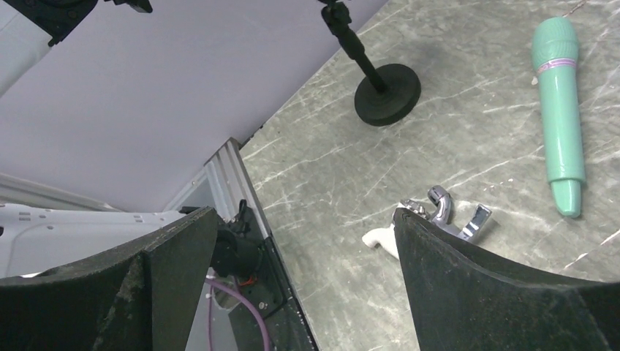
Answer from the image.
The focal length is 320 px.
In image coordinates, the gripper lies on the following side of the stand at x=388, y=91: left.
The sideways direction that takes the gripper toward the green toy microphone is right.
